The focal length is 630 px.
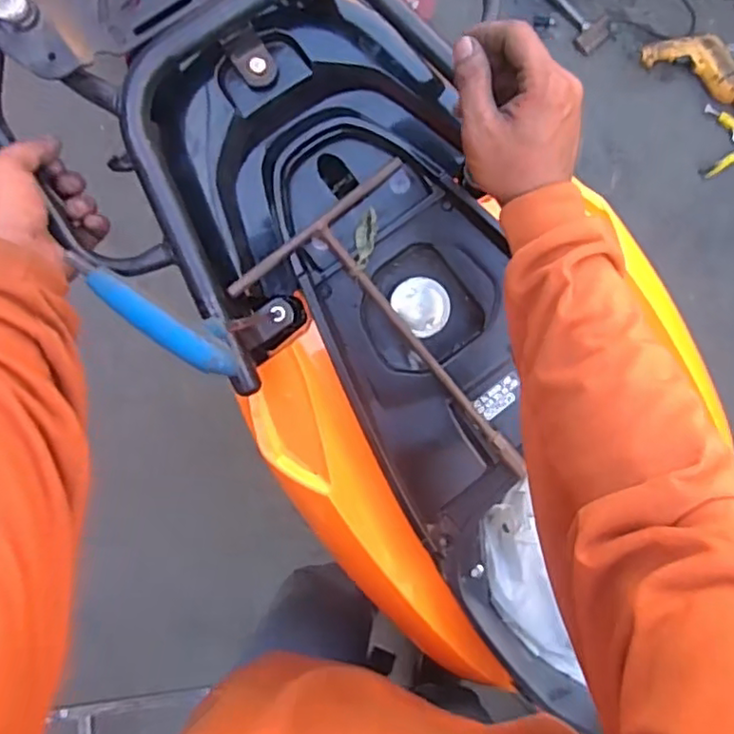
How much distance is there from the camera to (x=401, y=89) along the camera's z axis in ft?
1.709

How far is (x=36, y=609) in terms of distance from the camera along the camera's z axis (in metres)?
0.357

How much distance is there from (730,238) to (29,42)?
1351mm

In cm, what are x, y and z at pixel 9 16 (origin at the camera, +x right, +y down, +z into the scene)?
(-22.6, -23.2, 44.6)

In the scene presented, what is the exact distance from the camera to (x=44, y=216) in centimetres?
47.5

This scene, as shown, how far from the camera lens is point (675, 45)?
1.238 metres

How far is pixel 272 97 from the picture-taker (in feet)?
1.675

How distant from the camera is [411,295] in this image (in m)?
0.553

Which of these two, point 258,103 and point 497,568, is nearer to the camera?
point 258,103

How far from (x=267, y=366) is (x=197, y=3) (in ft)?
0.914

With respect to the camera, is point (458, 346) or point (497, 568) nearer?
point (458, 346)

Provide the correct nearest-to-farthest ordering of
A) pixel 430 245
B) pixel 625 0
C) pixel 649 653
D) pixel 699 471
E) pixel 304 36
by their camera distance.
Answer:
pixel 649 653, pixel 699 471, pixel 304 36, pixel 430 245, pixel 625 0

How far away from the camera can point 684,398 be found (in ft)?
1.037

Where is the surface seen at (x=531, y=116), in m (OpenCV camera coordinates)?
(0.100, -0.149, 0.352)

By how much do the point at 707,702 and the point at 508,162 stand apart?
29.5 cm

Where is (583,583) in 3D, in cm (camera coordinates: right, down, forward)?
(11.5, 11.2, 31.5)

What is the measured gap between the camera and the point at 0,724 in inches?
12.04

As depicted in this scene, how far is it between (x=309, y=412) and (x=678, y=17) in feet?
4.330

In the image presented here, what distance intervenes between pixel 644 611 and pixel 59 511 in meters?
0.323

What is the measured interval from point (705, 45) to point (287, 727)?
145.2cm

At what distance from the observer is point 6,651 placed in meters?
0.321

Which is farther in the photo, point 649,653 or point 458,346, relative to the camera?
point 458,346

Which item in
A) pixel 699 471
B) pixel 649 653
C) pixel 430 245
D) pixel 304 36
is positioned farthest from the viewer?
pixel 430 245
